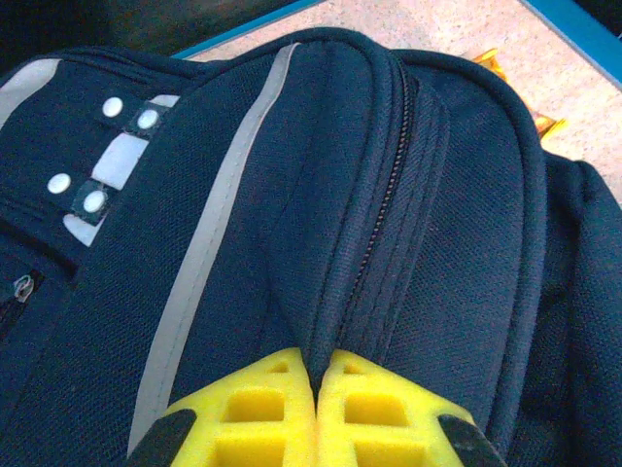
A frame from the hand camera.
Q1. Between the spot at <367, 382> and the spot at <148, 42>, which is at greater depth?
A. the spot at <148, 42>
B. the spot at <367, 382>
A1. A

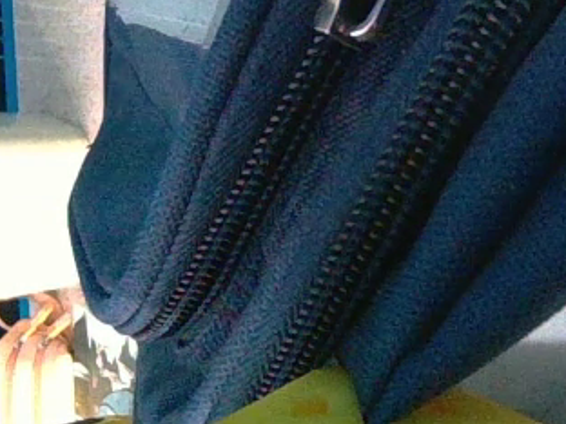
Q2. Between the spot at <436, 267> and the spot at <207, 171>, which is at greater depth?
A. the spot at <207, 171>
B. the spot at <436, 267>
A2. A

